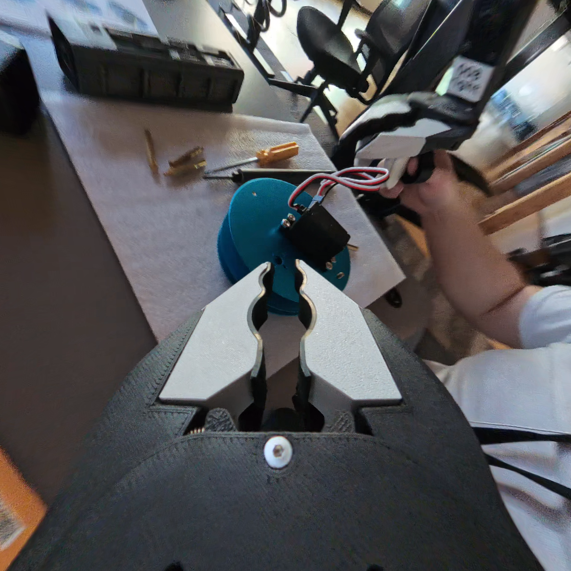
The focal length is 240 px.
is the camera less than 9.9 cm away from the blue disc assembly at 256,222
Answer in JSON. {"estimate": false}
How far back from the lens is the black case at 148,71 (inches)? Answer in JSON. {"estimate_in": 8.6}
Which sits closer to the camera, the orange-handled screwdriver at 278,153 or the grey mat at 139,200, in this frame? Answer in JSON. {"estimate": "grey mat"}
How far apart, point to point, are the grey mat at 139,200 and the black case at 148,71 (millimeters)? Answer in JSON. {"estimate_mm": 129}
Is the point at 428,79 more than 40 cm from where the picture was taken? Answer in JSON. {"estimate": true}
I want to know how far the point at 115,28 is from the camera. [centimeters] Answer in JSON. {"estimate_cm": 20.4}
